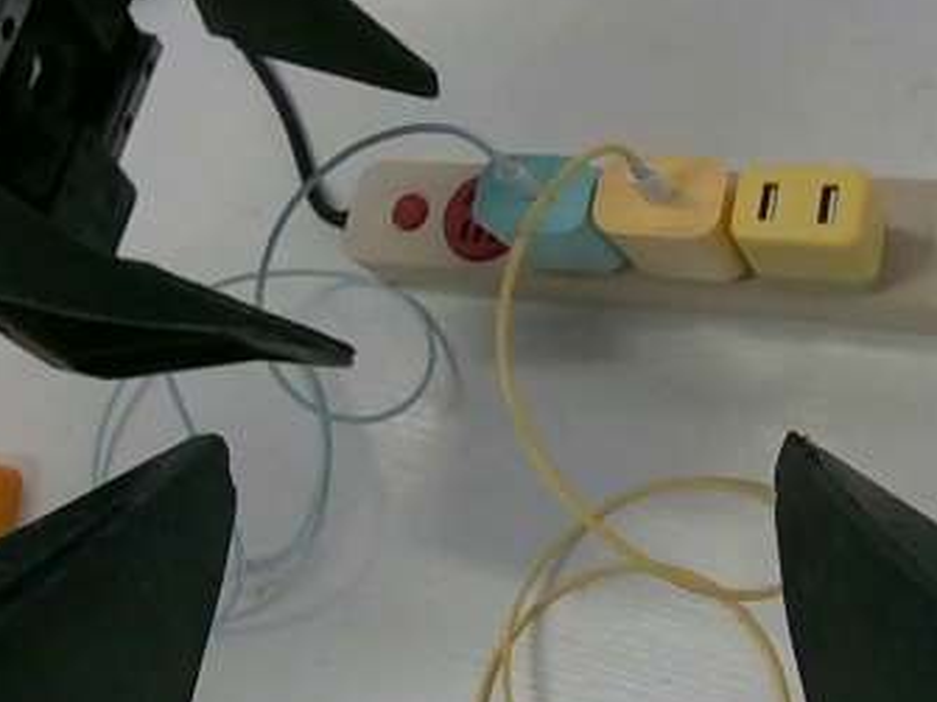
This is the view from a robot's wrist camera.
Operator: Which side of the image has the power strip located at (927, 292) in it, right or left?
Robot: right
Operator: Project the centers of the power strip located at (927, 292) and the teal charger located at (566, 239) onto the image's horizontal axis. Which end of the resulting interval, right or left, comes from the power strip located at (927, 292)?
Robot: right
